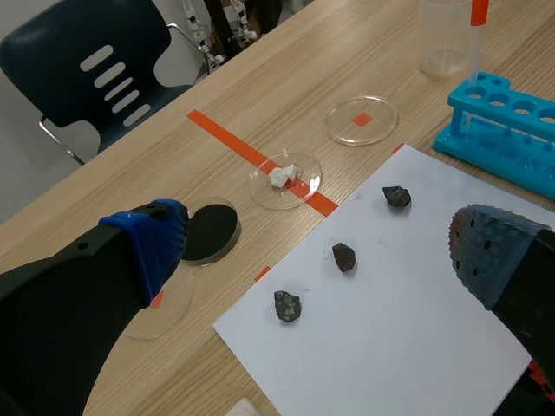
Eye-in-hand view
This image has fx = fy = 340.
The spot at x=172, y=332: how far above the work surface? It's 0mm up.
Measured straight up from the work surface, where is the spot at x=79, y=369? Its height is 239mm.
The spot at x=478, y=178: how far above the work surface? Its height is 0mm.
